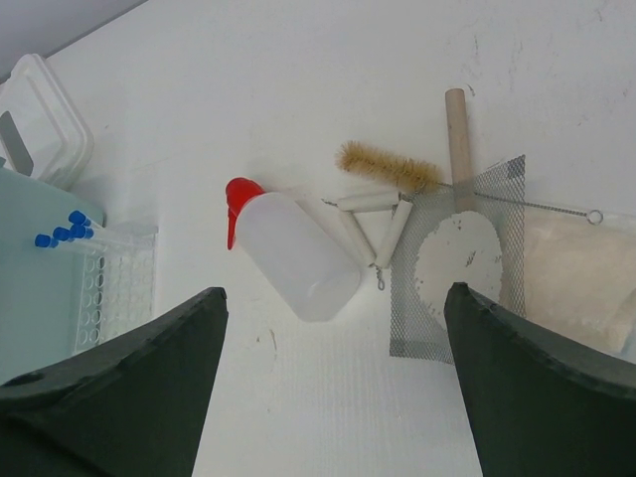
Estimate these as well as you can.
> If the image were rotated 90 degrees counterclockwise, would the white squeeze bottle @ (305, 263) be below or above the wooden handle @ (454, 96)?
Below.
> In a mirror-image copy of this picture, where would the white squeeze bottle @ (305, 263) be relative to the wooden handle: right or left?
Right.
